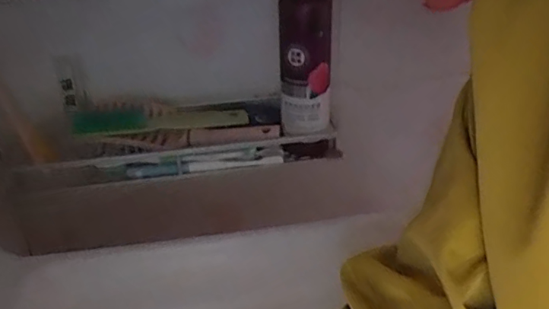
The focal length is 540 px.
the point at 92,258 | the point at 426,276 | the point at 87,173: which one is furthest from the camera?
the point at 87,173

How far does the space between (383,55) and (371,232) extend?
9.03 inches

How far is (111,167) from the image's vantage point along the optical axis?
0.616m

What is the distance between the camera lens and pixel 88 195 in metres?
0.609

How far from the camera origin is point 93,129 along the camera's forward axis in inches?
25.08

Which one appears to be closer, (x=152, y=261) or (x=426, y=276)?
(x=426, y=276)

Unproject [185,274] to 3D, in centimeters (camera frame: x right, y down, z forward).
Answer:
(-9.2, 12.4, 55.7)

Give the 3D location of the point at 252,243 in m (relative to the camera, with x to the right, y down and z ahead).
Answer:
(-0.023, 0.095, 0.575)

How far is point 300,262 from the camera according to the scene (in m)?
0.579

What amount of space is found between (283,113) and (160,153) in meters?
0.149

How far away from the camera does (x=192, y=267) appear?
560 millimetres

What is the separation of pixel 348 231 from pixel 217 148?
178 mm

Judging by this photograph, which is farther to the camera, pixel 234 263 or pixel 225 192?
pixel 225 192

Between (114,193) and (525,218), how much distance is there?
493mm

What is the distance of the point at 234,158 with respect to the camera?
635 mm

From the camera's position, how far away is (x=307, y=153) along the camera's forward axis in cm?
65.2

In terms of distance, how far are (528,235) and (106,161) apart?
496 millimetres

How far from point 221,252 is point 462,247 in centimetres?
36.5

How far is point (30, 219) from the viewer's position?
1.971 feet

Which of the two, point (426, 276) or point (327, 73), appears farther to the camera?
point (327, 73)

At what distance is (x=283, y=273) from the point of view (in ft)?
1.883

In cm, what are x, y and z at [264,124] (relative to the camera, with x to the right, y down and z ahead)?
(-1.2, -3.6, 65.2)

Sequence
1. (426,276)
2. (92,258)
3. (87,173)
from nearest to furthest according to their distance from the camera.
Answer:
(426,276), (92,258), (87,173)
